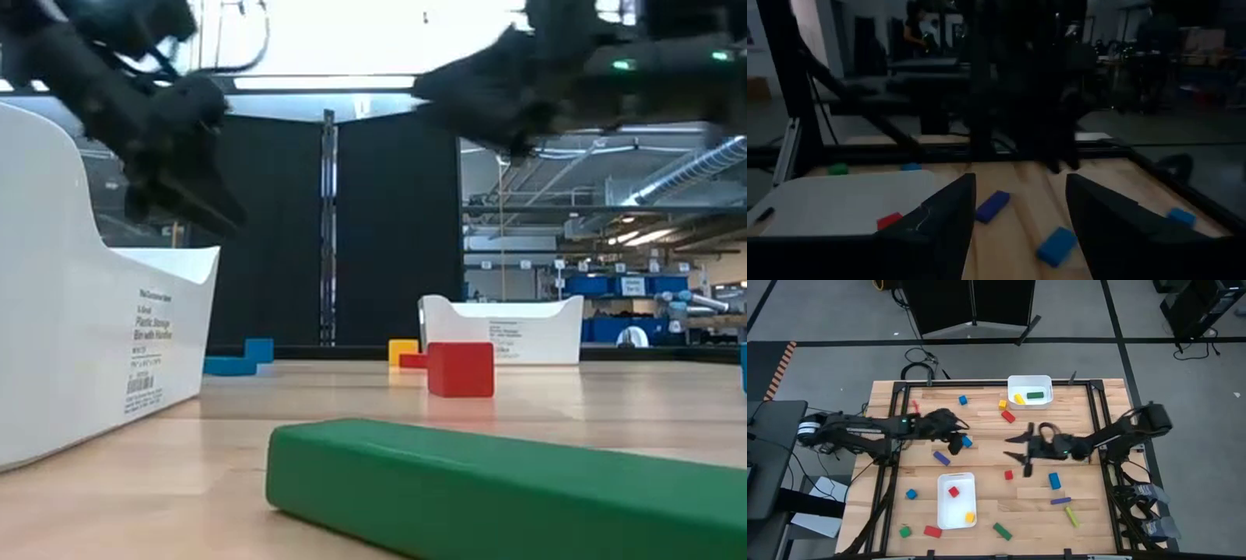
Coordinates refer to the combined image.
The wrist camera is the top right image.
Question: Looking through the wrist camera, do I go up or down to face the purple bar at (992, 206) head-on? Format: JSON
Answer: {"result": "down"}

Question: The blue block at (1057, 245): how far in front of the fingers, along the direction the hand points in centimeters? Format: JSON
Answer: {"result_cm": 16.5}

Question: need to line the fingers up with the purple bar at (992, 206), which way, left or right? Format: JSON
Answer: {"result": "left"}

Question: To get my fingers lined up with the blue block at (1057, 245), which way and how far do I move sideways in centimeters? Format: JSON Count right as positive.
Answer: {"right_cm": 6.5}

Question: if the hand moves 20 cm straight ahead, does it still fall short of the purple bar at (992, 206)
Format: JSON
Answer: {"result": true}

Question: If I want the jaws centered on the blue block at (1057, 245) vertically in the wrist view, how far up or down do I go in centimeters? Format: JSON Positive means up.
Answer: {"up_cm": -18.9}

